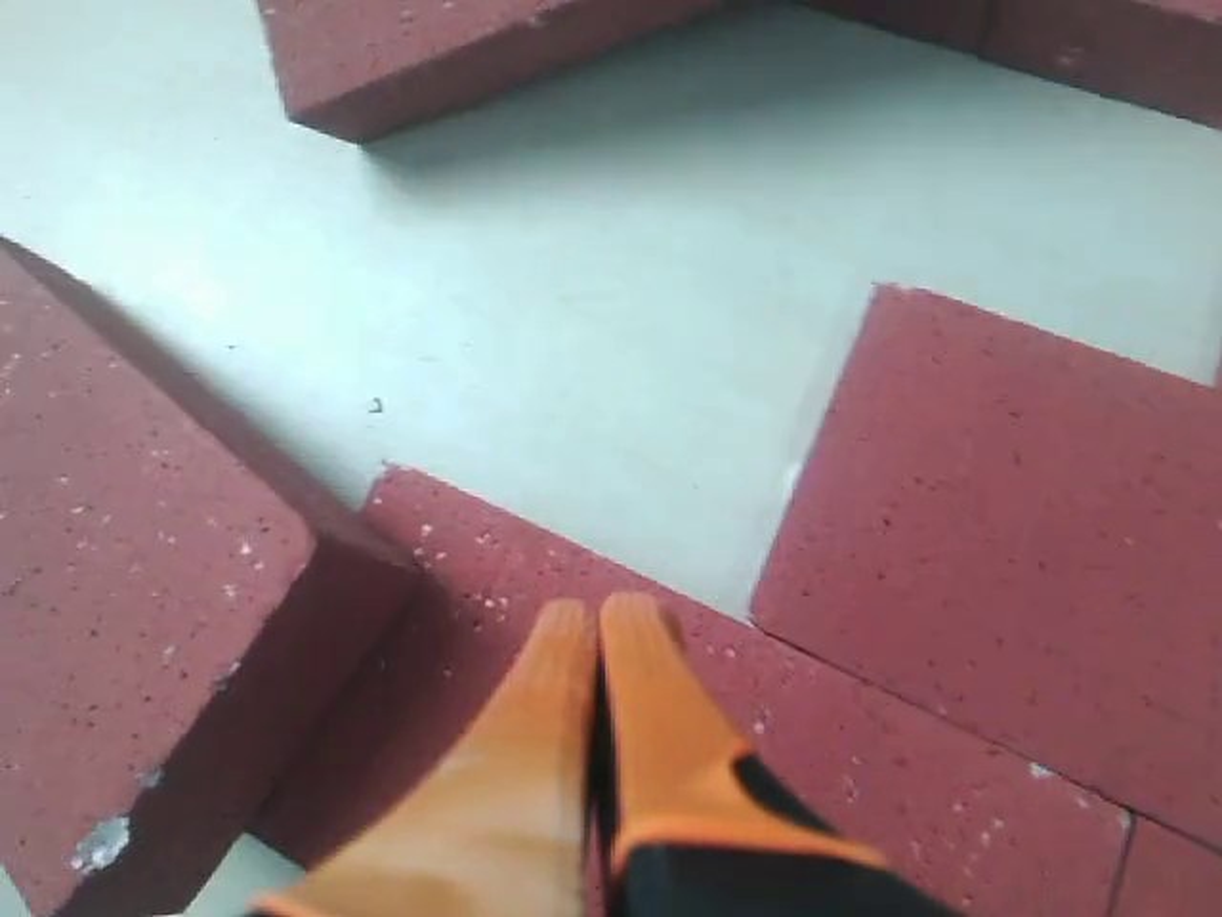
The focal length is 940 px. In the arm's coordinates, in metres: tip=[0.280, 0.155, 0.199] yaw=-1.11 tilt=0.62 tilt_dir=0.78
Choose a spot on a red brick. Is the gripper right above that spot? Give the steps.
Red brick: pixel (1003, 839)
Spot straight below the gripper: (714, 651)
Gap right in the image ~ 0.076 m
Gap up in the image ~ -0.047 m
Image right, in the arm's axes = (cos(yaw), sin(yaw)) = (cos(-1.11), sin(-1.11)) = (0.445, -0.896)
Image up, in the arm's axes = (-sin(yaw), cos(yaw)) = (0.896, 0.445)
Move = gap right * image right + gap up * image up = 0.076 * (0.445, -0.896) + (-0.047) * (0.896, 0.445) = (-0.008, -0.089) m
Goal = tip + move = (0.280, 0.155) + (-0.008, -0.089) = (0.272, 0.066) m
Distance to move = sqrt((-0.008)**2 + (-0.089)**2) = 0.089 m
Lined up (within 0.02 m)? 0.089 >= 0.02, so no
